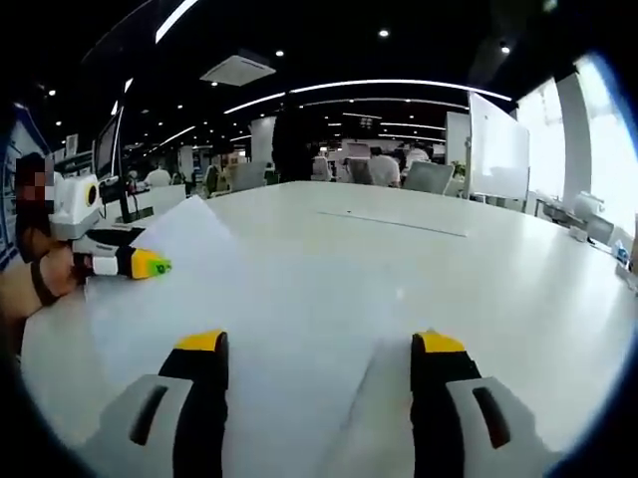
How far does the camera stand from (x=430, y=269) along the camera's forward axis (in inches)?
8.31

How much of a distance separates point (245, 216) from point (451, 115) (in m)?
5.83

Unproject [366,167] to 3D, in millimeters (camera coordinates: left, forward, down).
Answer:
(-528, 2216, -837)

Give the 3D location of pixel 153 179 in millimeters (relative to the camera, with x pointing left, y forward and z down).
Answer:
(2526, 2350, -952)

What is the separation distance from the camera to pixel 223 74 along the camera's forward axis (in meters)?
2.24

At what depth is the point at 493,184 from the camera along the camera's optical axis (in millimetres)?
911

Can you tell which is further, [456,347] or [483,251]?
[483,251]

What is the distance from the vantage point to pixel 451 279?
189 millimetres

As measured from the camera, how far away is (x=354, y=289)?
179 mm

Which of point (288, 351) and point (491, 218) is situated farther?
point (491, 218)

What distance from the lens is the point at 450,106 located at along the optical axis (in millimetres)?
3664

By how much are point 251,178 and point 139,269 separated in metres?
2.39

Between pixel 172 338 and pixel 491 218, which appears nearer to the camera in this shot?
pixel 172 338

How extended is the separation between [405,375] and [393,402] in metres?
0.02

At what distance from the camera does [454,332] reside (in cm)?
12.1

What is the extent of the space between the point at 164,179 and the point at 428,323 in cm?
367.0

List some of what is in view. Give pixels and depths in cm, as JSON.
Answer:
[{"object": "papers", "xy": [249, 299], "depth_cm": 16.2}]

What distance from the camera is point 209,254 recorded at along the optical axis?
9.43 inches
